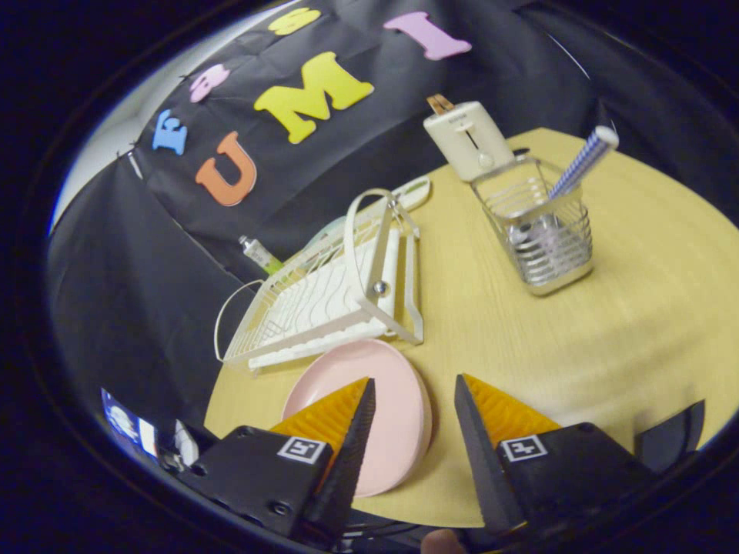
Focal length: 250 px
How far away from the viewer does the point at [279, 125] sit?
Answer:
about 24.5 inches
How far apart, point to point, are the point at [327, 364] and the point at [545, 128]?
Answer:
about 34.2 inches
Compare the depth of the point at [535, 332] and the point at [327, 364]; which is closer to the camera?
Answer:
the point at [535, 332]
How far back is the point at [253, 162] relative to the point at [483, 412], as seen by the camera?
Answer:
about 25.3 inches
